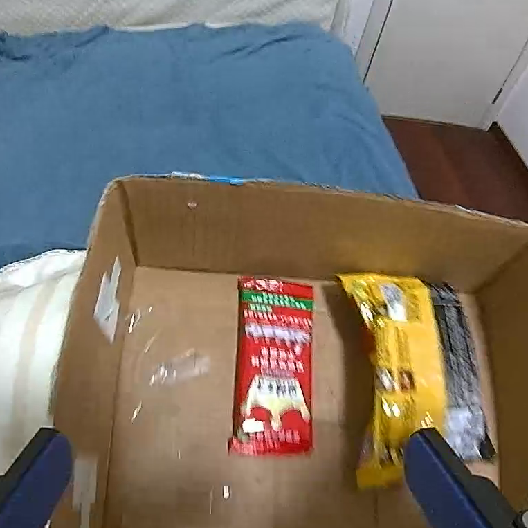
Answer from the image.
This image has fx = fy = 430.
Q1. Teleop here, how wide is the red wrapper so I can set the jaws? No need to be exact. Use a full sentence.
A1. To fit around the red wrapper, the fingers should spread 6 centimeters.

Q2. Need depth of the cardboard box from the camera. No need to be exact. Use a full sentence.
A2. From the viewpoint of this photo, the cardboard box is 26 centimeters away.

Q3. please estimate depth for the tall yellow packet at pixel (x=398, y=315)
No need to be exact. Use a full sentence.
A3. The camera sees the tall yellow packet at pixel (x=398, y=315) at a depth of 29 centimeters.

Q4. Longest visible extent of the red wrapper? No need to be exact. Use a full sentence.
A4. The actual length of the red wrapper is close to 13 centimeters.

